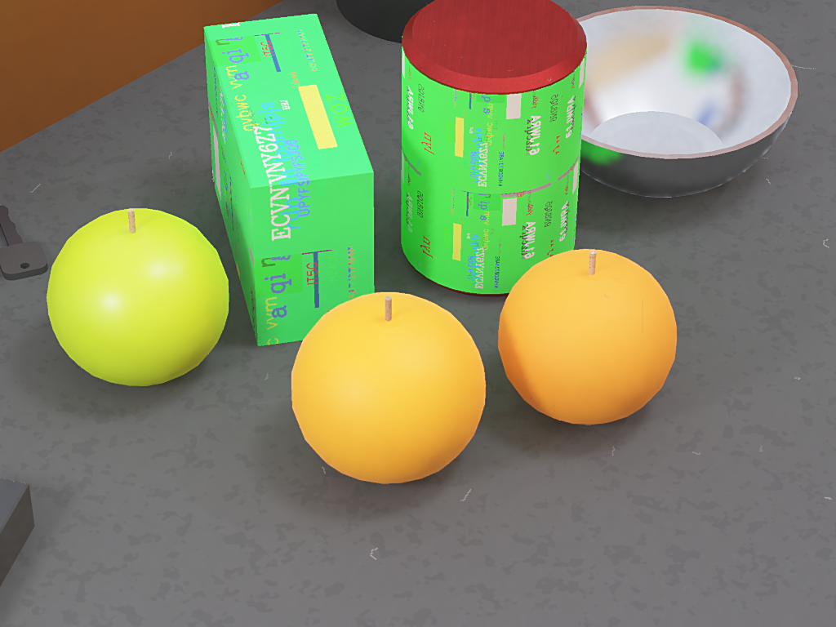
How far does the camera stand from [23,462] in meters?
0.915

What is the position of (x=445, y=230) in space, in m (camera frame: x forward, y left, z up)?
(0.973, -0.011, 0.034)

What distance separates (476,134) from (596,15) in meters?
0.168

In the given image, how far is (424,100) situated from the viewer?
0.941m

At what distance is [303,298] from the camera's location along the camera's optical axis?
957 mm

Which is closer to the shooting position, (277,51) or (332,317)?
(332,317)

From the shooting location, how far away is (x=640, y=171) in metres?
1.004

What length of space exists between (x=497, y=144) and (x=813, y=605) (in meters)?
0.219

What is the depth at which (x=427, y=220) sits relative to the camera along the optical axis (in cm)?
97.6

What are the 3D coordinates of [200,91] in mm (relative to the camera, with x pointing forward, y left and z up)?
(1108, 101, 104)

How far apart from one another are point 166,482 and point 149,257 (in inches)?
3.40

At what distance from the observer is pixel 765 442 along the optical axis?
3.042 ft

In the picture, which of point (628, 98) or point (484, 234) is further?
point (628, 98)

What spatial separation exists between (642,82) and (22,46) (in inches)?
11.05

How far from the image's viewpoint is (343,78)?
111.7cm

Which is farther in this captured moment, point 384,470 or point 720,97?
point 720,97

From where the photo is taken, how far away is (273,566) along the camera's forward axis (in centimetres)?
87.4
